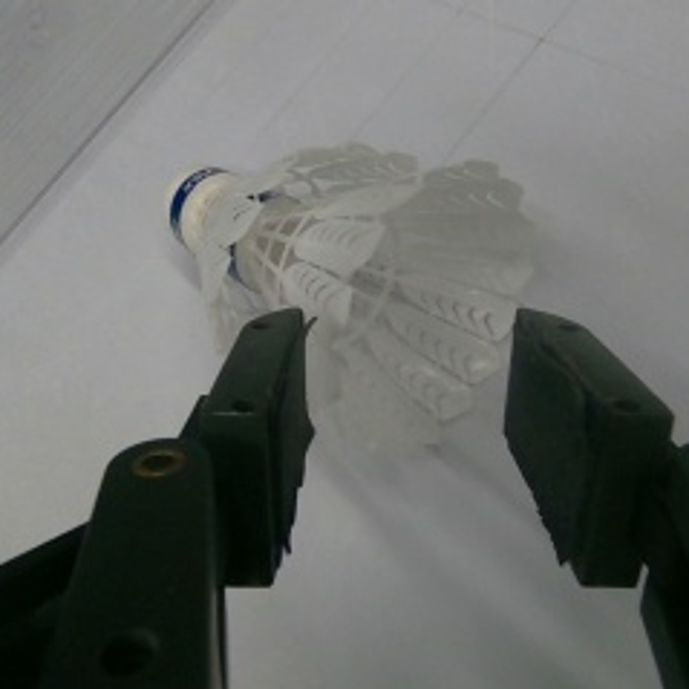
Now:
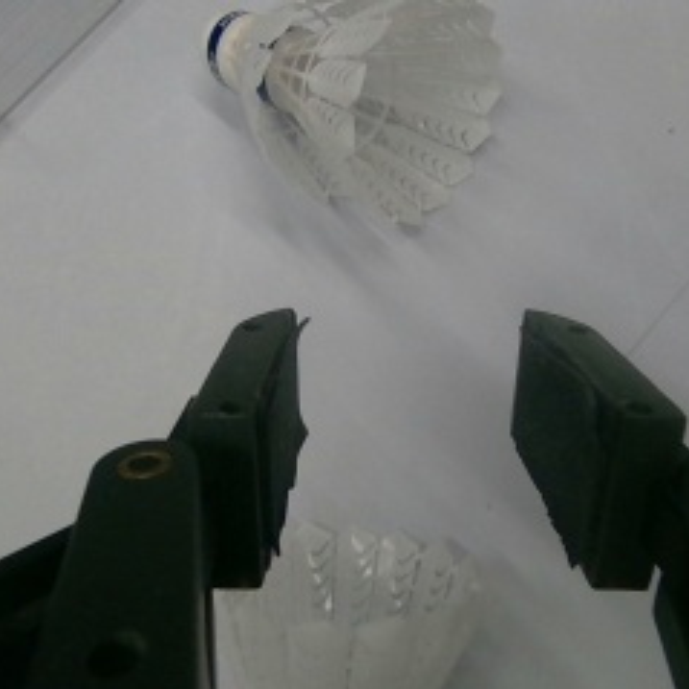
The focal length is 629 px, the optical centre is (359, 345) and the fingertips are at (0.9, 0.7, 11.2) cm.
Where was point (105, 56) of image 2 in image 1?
[68, 209]
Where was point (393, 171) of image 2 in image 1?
[400, 365]
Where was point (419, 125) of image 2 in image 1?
[430, 306]
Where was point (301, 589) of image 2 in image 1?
out of view
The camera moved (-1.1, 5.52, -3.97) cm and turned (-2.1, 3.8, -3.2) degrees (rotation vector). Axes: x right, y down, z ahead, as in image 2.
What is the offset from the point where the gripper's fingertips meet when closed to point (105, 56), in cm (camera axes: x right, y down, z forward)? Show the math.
Same point in image 1: (68, 209)
Lens distortion: small
With the camera's turn undone = (68, 209) rotated by (2.1, -3.8, 3.2) degrees = (22, 162)
Disparity in y = 162 - 56 = 106 px
Pixels from centre = 162 - 345 = -183 px
Depth = (focal length * move down - pixels from centre * move ahead) / disparity = (629 * 5.52 - (-183) * (-3.97)) / 106 = (3472.08 - 726.51) / 106 = 2745.57 / 106 = 25.9 cm
Right of the camera ~ -10.5 cm
Down from the camera ~ -12.0 cm
Offset = (right, down, depth) - fingertips = (-10.5, -12.0, 25.9) - (0.9, 0.7, 11.2) = (-11.4, -12.7, 14.7) cm
Between the fingers? no
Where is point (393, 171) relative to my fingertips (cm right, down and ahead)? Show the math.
Same point in image 1: (400, 365)
Lens distortion: small
With the camera's turn undone = (400, 365) rotated by (2.1, -3.8, 3.2) degrees = (358, 343)
Disparity in y = 343 - 171 = 172 px
Pixels from centre = 343 - 345 = -2 px
Depth = (focal length * move down - pixels from centre * move ahead) / disparity = (629 * 5.52 - (-2) * (-3.97)) / 172 = (3472.08 - 7.94) / 172 = 3464.14 / 172 = 20.1 cm
Right of the camera = (x - centre x) * depth / focal length = (393 - 359) * 20.1 / 629 = 1.1 cm
Down from the camera = (y - centre y) * depth / focal length = (171 - 345) * 20.1 / 629 = -5.6 cm
Offset = (right, down, depth) - fingertips = (1.1, -5.6, 20.1) - (0.9, 0.7, 11.2) = (0.2, -6.3, 8.9) cm
Between the fingers? no
